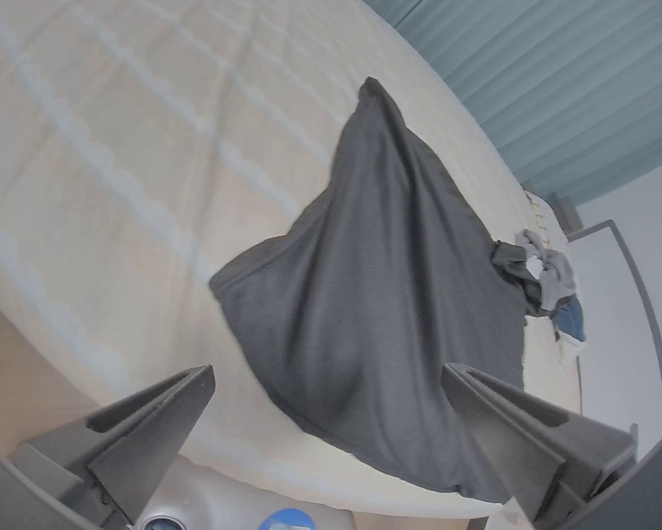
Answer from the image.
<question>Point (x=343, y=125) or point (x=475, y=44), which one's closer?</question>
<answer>point (x=343, y=125)</answer>
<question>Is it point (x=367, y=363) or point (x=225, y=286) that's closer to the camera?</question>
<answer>point (x=225, y=286)</answer>
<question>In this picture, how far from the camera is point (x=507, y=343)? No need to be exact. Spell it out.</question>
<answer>thirty-three centimetres</answer>
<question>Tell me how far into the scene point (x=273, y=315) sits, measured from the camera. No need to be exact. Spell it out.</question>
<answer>fourteen centimetres</answer>
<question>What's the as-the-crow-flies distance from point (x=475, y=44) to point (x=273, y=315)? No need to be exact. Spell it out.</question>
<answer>one hundred sixty-eight centimetres</answer>
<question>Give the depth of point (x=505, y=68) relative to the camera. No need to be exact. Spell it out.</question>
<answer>ninety-five centimetres</answer>
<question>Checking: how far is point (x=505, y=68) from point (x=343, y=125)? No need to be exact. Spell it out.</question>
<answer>one hundred fifty-one centimetres</answer>
